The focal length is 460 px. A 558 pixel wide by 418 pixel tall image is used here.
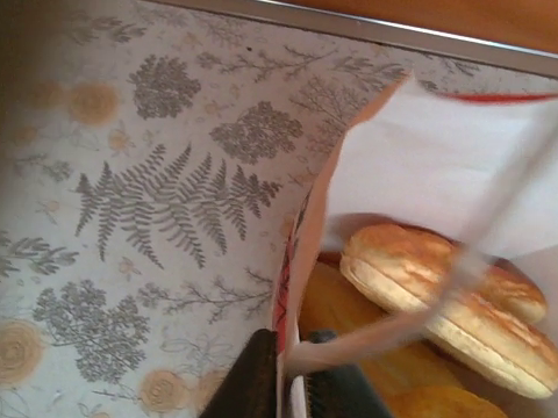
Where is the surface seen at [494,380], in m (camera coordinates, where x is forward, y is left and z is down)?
(0.184, -0.088, 0.070)

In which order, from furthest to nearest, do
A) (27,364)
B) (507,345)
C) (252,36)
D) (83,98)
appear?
(252,36) → (83,98) → (27,364) → (507,345)

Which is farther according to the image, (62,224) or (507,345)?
(62,224)

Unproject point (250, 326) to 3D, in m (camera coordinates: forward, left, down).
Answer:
(0.329, 0.020, 0.085)

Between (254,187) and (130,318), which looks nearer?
(130,318)

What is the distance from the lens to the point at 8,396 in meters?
0.302

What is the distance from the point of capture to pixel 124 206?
347 mm

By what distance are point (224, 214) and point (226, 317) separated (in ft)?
0.255

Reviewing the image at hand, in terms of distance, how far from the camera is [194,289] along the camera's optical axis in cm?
33.3

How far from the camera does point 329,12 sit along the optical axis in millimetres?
435

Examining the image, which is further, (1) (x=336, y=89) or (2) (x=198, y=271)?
(1) (x=336, y=89)

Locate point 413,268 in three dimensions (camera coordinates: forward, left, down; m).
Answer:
(0.192, -0.057, 0.025)

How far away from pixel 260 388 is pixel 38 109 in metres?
0.370

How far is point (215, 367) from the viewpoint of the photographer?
0.319m

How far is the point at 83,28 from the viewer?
1.281 feet

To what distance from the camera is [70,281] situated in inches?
12.87

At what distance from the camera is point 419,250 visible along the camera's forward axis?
195 millimetres

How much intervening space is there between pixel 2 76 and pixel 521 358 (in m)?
0.412

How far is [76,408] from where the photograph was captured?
0.303 metres

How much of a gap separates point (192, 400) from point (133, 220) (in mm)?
136

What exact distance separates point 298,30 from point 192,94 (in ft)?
0.381

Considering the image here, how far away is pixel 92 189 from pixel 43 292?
81 millimetres

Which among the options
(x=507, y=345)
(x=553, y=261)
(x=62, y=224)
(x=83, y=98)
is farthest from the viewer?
(x=83, y=98)
